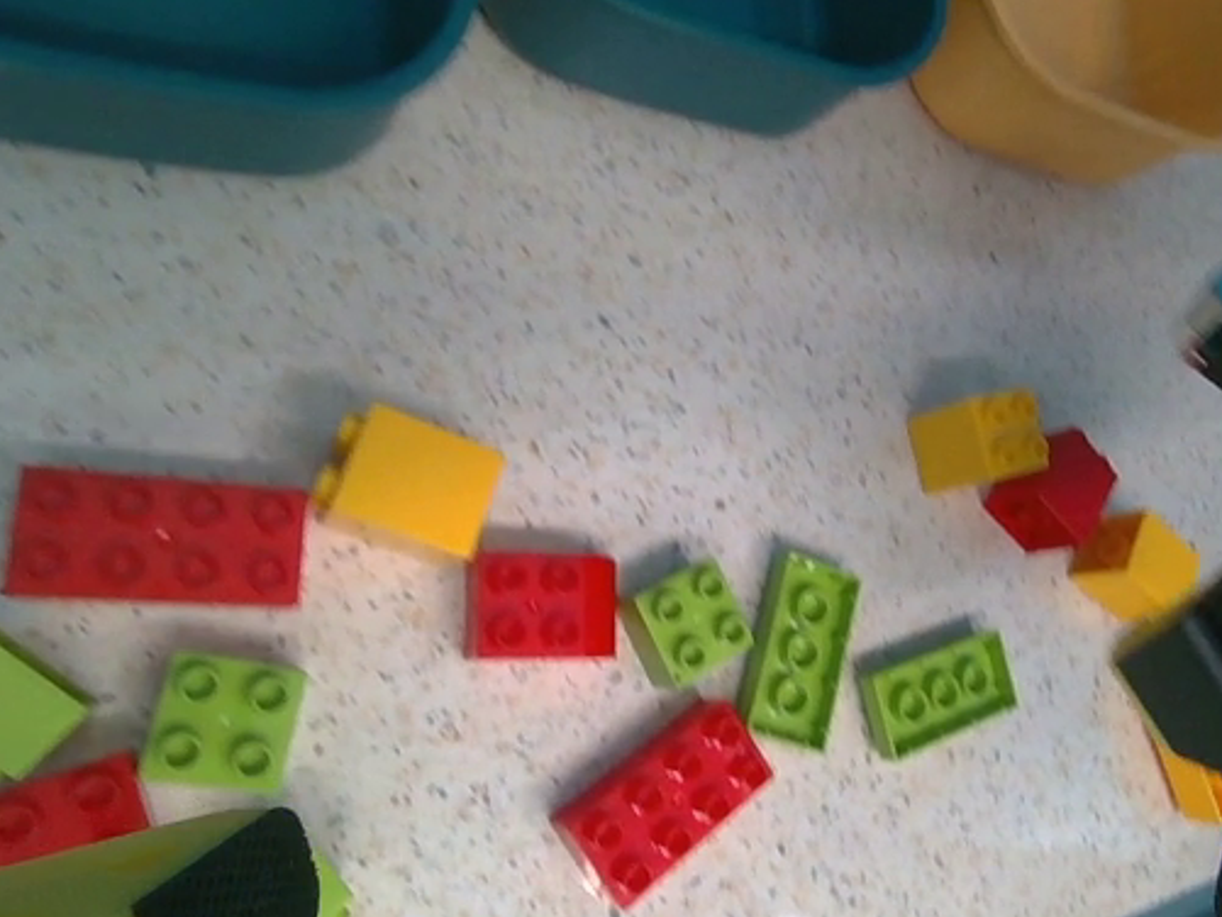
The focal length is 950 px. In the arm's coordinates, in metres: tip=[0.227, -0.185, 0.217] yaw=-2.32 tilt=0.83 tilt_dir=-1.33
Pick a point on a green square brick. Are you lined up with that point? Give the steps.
Green square brick: pixel (223, 727)
Going straight down, the gripper lands at: (391, 752)
Offset right in the image ≈ -0.044 m
Offset up in the image ≈ 0.008 m
Image right, in the arm's axes = (cos(yaw), sin(yaw)) = (cos(-2.32), sin(-2.32)) = (-0.681, -0.732)
Image up, in the arm's axes = (-sin(yaw), cos(yaw)) = (0.732, -0.681)
Move = offset right * image right + offset up * image up = -0.044 * (-0.681, -0.732) + 0.008 * (0.732, -0.681) = (0.036, 0.027) m
Goal = tip + move = (0.227, -0.185) + (0.036, 0.027) = (0.263, -0.158) m
Length of the move = sqrt(0.036^2 + 0.027^2) = 0.045 m
Lined up (within 0.02 m)? 0.045 >= 0.02, so no
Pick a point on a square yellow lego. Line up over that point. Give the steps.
Square yellow lego: pixel (406, 479)
Going straight down, the gripper lands at: (391, 752)
Offset right in the image ≈ -0.007 m
Offset up in the image ≈ 0.073 m
Image right, in the arm's axes = (cos(yaw), sin(yaw)) = (cos(-2.32), sin(-2.32)) = (-0.681, -0.732)
Image up, in the arm's axes = (-sin(yaw), cos(yaw)) = (0.732, -0.681)
Move = offset right * image right + offset up * image up = -0.007 * (-0.681, -0.732) + 0.073 * (0.732, -0.681) = (0.058, -0.045) m
Goal = tip + move = (0.227, -0.185) + (0.058, -0.045) = (0.285, -0.230) m
Length of the move = sqrt(0.058^2 + (-0.045)^2) = 0.073 m
Lined up to begin with (within 0.02 m)? 0.073 >= 0.02, so no
